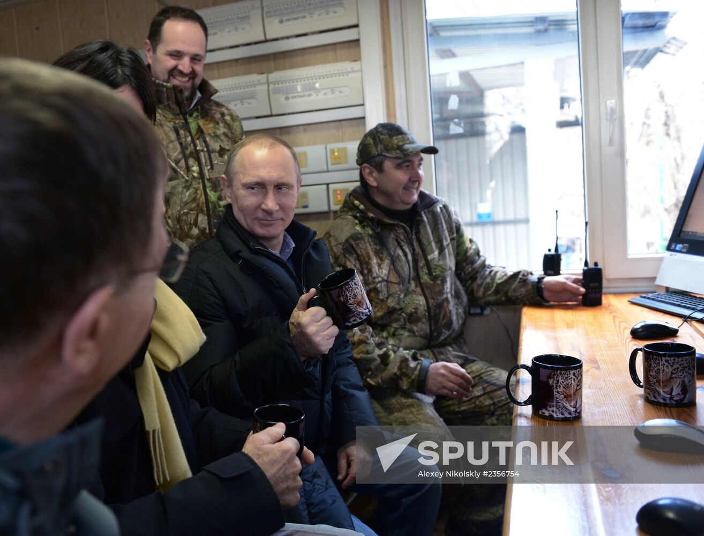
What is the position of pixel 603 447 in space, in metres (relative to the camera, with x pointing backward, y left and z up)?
(-1.03, -0.42, -0.30)

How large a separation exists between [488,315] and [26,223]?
255cm

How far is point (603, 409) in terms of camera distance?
1.22m

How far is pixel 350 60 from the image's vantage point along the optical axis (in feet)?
9.45

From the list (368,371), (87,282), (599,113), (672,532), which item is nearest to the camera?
(87,282)

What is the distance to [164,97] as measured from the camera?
233 cm

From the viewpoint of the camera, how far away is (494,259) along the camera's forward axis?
2.98 metres

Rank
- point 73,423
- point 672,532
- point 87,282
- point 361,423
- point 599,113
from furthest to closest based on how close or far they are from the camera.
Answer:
point 599,113, point 361,423, point 73,423, point 672,532, point 87,282

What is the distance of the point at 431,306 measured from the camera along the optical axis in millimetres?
2445

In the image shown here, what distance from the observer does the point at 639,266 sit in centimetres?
276

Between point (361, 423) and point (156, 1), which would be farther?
point (156, 1)

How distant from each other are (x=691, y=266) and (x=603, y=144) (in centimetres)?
73

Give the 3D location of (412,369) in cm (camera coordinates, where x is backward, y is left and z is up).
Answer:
(-213, -21, -35)

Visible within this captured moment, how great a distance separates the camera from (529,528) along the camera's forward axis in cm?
79

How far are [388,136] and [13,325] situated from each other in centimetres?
221

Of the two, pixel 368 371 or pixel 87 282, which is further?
pixel 368 371

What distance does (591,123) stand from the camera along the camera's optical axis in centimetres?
275

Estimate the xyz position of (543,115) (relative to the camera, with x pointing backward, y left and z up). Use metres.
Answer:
(-2.83, -0.88, 0.70)

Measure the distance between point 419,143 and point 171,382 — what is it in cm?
171

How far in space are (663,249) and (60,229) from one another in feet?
9.24

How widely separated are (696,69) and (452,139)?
41.8 inches

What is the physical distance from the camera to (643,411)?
3.91 ft
